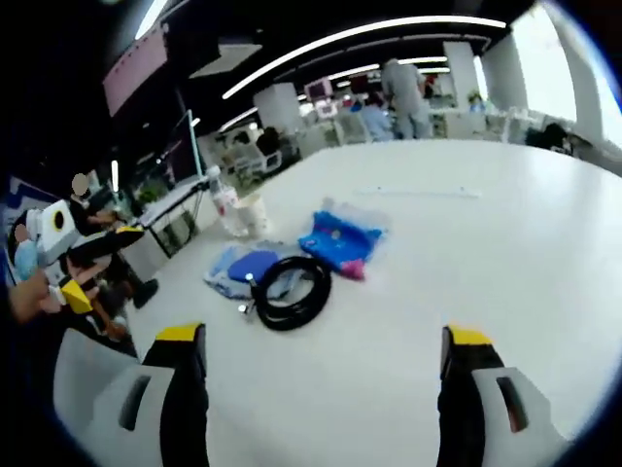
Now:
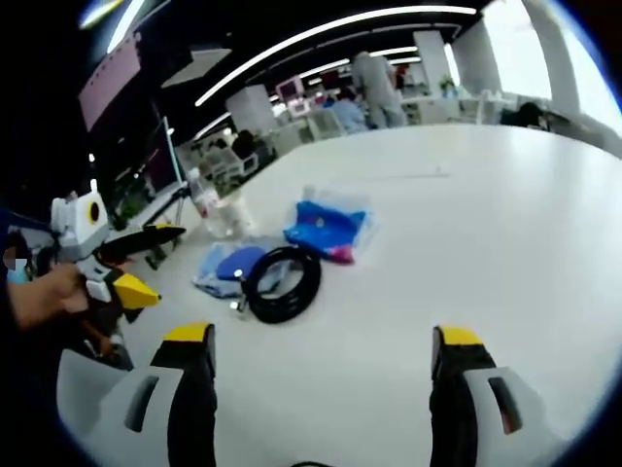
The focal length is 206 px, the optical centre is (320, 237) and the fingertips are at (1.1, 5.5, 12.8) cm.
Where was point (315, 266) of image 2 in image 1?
[326, 278]
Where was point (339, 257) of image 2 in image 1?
[350, 272]
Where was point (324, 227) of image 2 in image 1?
[339, 239]
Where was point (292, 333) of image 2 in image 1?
[298, 342]
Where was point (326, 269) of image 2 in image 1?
[337, 281]
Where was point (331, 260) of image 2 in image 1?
[343, 274]
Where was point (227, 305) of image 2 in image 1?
[236, 307]
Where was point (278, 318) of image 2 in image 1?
[285, 326]
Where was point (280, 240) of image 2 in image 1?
[294, 248]
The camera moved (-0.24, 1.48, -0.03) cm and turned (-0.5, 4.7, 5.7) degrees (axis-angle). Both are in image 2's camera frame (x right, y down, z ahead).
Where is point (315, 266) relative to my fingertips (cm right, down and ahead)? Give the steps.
In image 1: (326, 278)
Lens distortion: too large to triangulate
Depth ≈ 25.7 cm
Right of the camera = (x - centre x) * depth / focal length = (315 - 320) * 25.7 / 206 = -0.6 cm
Down from the camera = (y - centre y) * depth / focal length = (266 - 237) * 25.7 / 206 = 3.6 cm
Offset = (right, down, depth) - fingertips = (-0.6, 3.6, 25.7) - (1.1, 5.5, 12.8) = (-1.7, -1.9, 12.9) cm
Would the fingertips close on that exact spot? no
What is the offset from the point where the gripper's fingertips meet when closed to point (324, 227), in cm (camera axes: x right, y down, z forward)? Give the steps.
In image 1: (339, 239)
Lens distortion: small
Without the rotation = (339, 239) rotated by (0.5, -4.7, -5.7) degrees = (322, 236)
Parallax in y = 236 - 227 = 9 px, too small to triangulate
Depth ≈ 31.8 cm
Right of the camera = (x - centre x) * depth / focal length = (324 - 320) * 31.8 / 206 = 0.6 cm
Down from the camera = (y - centre y) * depth / focal length = (227 - 237) * 31.8 / 206 = -1.5 cm
Offset = (right, down, depth) - fingertips = (0.6, -1.5, 31.8) - (1.1, 5.5, 12.8) = (-0.5, -7.0, 19.0) cm
Would the fingertips close on that exact spot? no
